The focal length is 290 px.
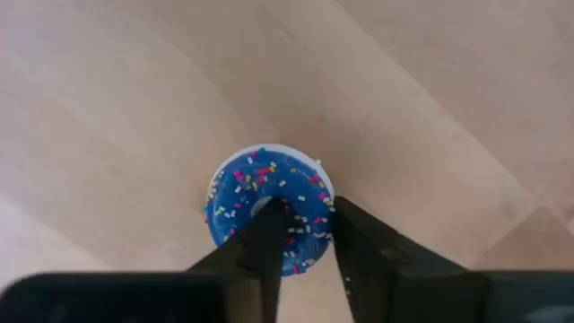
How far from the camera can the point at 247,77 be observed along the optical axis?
0.112 m

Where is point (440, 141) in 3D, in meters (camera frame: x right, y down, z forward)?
(0.061, -0.008, 0.115)

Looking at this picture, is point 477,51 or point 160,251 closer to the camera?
point 477,51

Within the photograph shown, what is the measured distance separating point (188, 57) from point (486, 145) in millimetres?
121

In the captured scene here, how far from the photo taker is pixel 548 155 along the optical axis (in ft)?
0.376

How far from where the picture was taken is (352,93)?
0.111 meters

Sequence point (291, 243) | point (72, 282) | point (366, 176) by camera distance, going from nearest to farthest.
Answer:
point (72, 282) → point (291, 243) → point (366, 176)

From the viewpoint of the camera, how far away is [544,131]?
0.112m

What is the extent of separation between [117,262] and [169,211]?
1.48 inches

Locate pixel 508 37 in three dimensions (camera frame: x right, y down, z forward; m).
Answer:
(0.080, -0.045, 0.104)

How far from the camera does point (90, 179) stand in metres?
0.123

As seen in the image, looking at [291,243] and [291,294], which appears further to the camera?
[291,294]

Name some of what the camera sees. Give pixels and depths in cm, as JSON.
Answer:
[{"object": "tiny blue sprinkled donut", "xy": [244, 190], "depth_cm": 9.7}]

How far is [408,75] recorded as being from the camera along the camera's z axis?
10.9 centimetres

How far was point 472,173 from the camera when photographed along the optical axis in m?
0.117

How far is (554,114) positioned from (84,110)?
0.184 meters

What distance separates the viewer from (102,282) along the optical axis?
34mm

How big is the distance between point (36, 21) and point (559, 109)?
200 millimetres
